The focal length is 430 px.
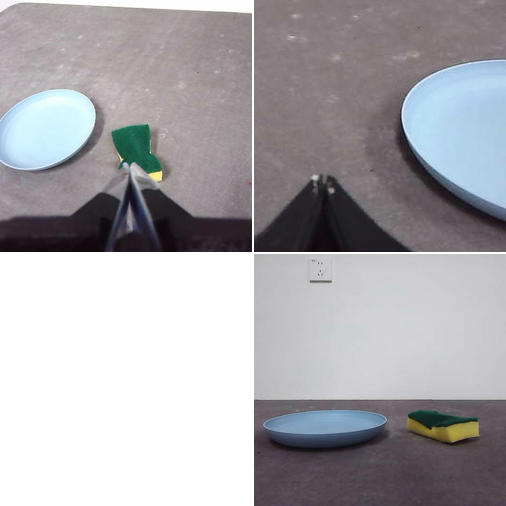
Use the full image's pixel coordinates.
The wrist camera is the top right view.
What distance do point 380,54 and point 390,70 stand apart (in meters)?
0.040

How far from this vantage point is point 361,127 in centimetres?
36.5

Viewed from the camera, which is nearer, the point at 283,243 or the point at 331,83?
the point at 283,243

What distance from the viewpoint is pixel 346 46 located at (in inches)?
19.50

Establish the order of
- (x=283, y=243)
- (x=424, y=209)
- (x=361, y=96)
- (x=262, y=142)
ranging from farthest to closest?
(x=361, y=96) → (x=262, y=142) → (x=424, y=209) → (x=283, y=243)

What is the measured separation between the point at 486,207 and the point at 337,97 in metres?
0.181

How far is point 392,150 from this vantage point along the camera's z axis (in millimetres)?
341

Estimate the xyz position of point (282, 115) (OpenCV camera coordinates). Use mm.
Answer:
(-87, -9, 375)

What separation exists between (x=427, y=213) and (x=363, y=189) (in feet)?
0.151

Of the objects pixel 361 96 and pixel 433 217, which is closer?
pixel 433 217

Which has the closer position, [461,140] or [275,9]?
[461,140]

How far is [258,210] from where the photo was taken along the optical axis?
11.14 inches

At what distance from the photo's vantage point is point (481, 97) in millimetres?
397

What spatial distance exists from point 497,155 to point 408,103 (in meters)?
0.077

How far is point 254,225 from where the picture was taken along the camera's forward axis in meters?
0.272

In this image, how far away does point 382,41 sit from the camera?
512 mm

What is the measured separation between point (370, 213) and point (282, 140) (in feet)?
0.339

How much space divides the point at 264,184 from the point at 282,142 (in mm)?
49

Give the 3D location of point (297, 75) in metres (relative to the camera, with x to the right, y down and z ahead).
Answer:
(-0.086, -0.053, 0.438)

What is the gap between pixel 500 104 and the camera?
15.32 inches

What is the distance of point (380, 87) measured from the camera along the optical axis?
42.0cm

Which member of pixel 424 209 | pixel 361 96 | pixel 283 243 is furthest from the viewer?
pixel 361 96

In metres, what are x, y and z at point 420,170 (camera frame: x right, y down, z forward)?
(0.029, 0.032, 0.324)
